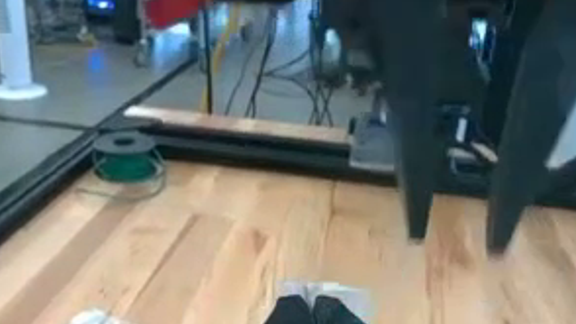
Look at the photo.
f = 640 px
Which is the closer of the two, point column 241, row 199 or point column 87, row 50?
point column 241, row 199

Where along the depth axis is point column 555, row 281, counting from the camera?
approximately 54 cm

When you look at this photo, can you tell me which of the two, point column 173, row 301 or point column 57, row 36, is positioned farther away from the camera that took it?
point column 57, row 36

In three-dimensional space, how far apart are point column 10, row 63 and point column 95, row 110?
approximately 60 cm

